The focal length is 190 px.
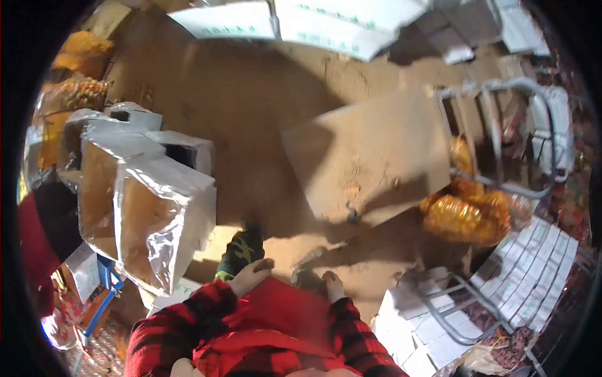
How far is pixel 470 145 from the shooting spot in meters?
0.624

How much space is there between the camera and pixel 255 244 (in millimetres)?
834

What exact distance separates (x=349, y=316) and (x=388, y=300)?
744 mm

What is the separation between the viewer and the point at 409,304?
900 millimetres

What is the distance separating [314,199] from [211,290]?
0.575 meters

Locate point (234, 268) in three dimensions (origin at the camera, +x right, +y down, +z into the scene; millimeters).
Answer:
(-262, 223, 605)

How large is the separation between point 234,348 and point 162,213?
0.677m

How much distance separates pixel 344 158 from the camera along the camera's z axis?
2.626 feet

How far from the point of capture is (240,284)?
1.393 ft

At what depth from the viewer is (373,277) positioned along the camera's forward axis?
4.118ft

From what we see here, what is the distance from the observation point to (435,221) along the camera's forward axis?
976 mm

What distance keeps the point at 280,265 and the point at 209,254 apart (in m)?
0.504

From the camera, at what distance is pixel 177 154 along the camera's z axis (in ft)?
1.914

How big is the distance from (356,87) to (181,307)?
1.159m

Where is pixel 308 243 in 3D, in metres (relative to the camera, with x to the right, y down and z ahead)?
(-0.008, 0.241, 1.155)

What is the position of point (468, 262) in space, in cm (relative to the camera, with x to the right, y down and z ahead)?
(164.3, 60.8, 142.3)

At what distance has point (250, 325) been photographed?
15.95 inches

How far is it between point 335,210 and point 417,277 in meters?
0.828
